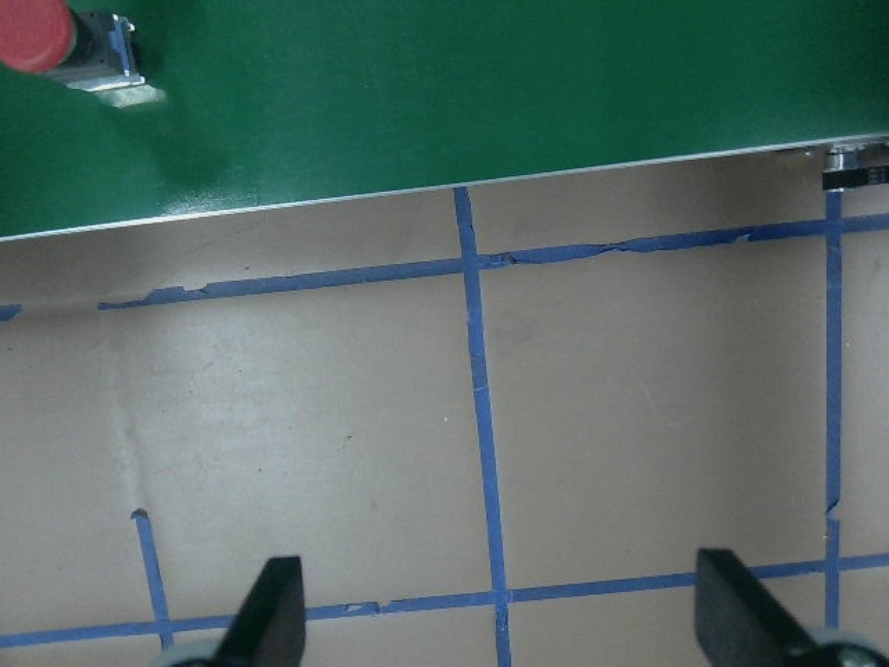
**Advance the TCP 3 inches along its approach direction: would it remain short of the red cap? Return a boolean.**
True

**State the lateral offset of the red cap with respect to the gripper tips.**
Left by 7.3 inches.

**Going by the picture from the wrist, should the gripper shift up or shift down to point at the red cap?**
Up.

